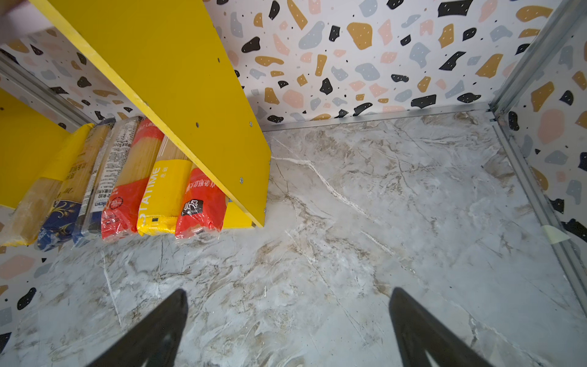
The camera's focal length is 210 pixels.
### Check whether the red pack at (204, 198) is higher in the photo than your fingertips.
Yes.

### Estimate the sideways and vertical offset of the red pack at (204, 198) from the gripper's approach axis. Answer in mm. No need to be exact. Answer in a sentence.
The in-plane displacement from the gripper axis to the red pack at (204, 198) amounts to 124 millimetres to the left and 74 millimetres down.

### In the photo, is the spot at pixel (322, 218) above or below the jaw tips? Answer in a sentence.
The spot at pixel (322, 218) appears above the jaw tips in the photo.

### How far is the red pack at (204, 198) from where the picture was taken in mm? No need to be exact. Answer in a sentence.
The z-distance from the camera to the red pack at (204, 198) is 311 millimetres.

